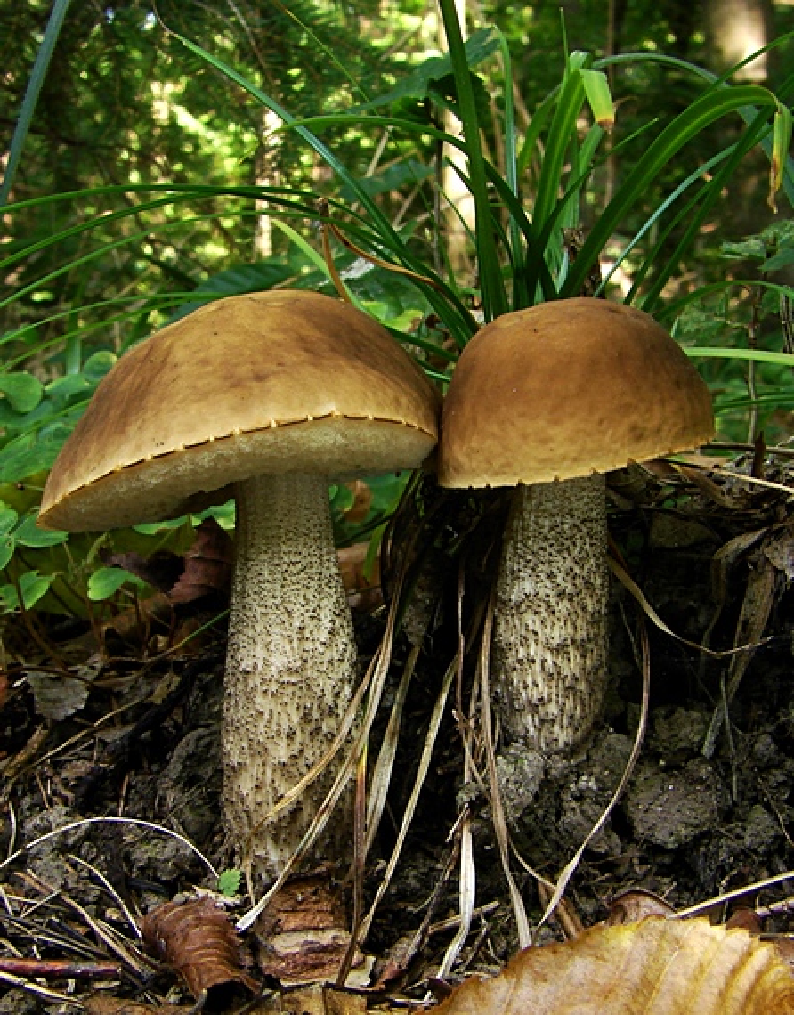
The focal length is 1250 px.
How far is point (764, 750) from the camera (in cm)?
29.0
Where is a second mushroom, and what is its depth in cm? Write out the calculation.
Location: (556, 469)
Edges: (534, 747), (581, 298)
Apparent size = √((581 − 534)² + (747 − 298)²) = 451 px
Physical size ≈ 9.6 cm
Distance from the camera = focal length × physical size / apparent size = 1250 × 9.6 / 451 = 26.6 cm
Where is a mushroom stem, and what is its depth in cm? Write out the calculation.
Location: (283, 661)
Edges: (269, 878), (294, 476)
Apparent size = √((294 − 269)² + (878 − 476)²) = 403 px
Physical size ≈ 9.5 cm
Distance from the camera = focal length × physical size / apparent size = 1250 × 9.5 / 403 = 29.5 cm
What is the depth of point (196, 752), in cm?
32.3
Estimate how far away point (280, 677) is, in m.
0.29
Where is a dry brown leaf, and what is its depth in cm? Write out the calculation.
Location: (196, 944)
Edges: (152, 910), (255, 990)
Apparent size = √((255 − 152)² + (990 − 910)²) = 130 px
Physical size ≈ 2.7 cm
Distance from the camera = focal length × physical size / apparent size = 1250 × 2.7 / 130 = 26.0 cm
